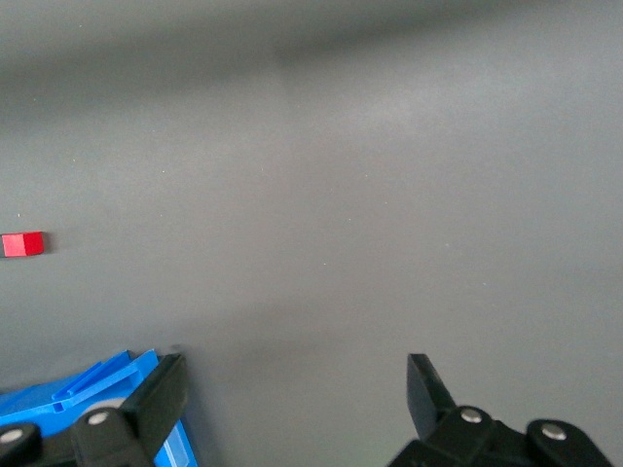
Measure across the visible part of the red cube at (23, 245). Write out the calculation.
True size: about 3.8 cm
Edges: (22, 233), (24, 256)
Size in the image = sqrt((24 - 22)^2 + (256 - 233)^2) = 23 px
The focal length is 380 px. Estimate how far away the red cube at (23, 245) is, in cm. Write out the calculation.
Depth = focal length * true size / size in the image = 380 * 3.8 / 23 = 62.8 cm
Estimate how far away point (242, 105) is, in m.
0.570
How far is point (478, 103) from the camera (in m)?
0.551
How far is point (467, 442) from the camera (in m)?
0.093
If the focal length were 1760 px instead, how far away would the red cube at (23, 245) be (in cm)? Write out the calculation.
Depth = focal length * true size / size in the image = 1760 * 3.8 / 23 = 290.8 cm
